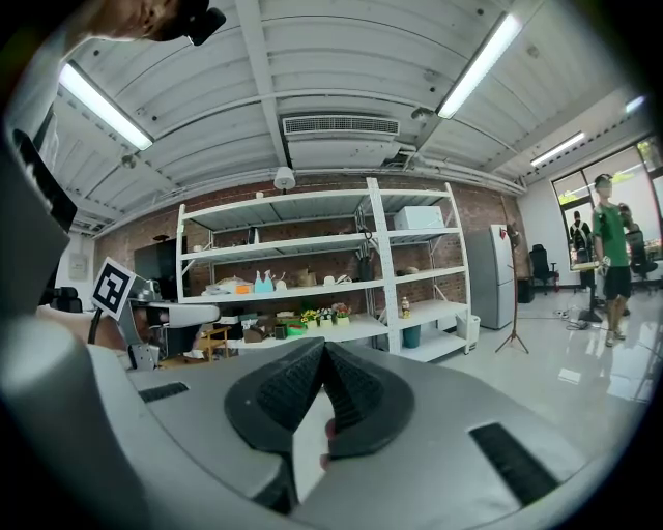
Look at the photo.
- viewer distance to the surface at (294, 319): 162 cm
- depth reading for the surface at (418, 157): 173 cm
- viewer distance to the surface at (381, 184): 210 cm
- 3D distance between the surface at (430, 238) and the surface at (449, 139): 164 cm
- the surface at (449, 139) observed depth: 163 cm
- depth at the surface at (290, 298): 190 cm
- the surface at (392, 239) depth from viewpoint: 172 cm
